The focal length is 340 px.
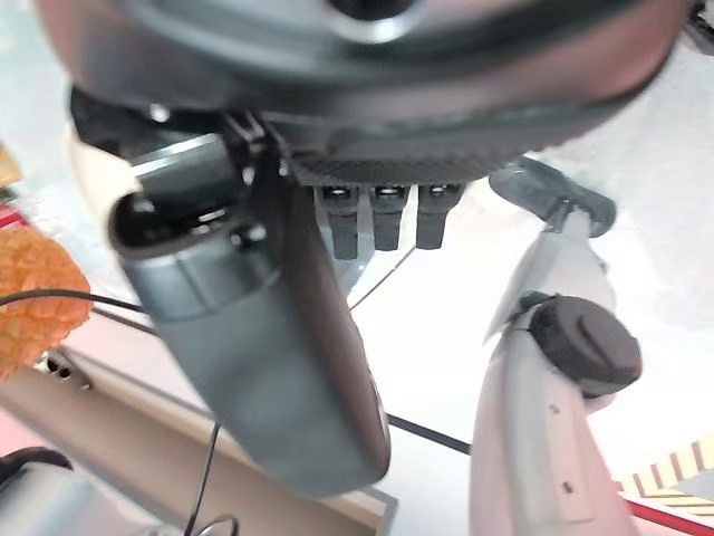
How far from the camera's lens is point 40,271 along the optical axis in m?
0.208

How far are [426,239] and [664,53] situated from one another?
5.60 inches

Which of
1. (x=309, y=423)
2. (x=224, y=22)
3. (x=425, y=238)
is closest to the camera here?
(x=224, y=22)

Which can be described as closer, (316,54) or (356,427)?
(316,54)

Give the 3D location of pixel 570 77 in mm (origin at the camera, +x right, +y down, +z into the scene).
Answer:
(26, -24, 40)

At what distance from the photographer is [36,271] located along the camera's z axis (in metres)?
0.205

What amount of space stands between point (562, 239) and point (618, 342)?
22.0cm

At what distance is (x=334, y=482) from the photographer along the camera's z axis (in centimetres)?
7.3

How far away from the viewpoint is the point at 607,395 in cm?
24.0

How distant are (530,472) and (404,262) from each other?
544 millimetres

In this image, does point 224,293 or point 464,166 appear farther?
point 464,166

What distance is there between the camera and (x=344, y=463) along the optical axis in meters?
0.070

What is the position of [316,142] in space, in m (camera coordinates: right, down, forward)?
(-0.006, -0.021, 0.052)

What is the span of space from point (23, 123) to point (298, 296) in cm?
53.3

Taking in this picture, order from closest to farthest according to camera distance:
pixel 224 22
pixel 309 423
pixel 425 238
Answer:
pixel 224 22
pixel 309 423
pixel 425 238

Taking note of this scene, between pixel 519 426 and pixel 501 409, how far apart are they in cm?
1.6

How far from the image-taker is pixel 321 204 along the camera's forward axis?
14.1 centimetres

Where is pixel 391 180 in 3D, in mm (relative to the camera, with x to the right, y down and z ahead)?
(8, -23, 78)

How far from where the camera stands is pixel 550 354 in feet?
0.803

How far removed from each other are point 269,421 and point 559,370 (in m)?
0.247

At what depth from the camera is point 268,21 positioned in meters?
0.035

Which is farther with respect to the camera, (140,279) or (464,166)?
(464,166)

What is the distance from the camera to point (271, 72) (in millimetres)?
38
